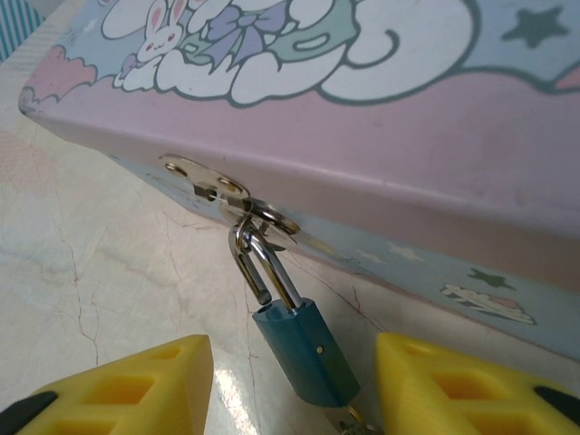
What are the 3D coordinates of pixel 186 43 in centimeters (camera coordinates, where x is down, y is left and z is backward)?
(-3.7, 2.1, -7.5)

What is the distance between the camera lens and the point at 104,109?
0.263 feet

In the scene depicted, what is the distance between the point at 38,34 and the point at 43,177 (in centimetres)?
28.9

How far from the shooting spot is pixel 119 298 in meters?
0.161

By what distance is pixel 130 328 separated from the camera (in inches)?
5.88

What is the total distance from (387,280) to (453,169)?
6.4 centimetres

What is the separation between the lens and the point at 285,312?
3.37 inches

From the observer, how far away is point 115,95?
0.080 m

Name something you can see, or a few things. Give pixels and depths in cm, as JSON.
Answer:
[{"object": "padlock", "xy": [304, 354], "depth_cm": 8.2}]

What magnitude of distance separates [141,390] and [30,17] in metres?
0.610

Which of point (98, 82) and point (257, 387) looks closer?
point (98, 82)

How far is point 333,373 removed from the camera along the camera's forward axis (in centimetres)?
8.3

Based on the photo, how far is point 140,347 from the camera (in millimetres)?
143

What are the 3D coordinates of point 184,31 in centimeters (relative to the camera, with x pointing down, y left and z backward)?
(-4.1, 2.2, -7.8)

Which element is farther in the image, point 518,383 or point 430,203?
point 518,383

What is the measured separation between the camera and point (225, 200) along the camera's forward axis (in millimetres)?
80

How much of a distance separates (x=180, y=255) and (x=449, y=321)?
0.354 ft

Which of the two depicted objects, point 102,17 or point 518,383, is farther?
point 102,17
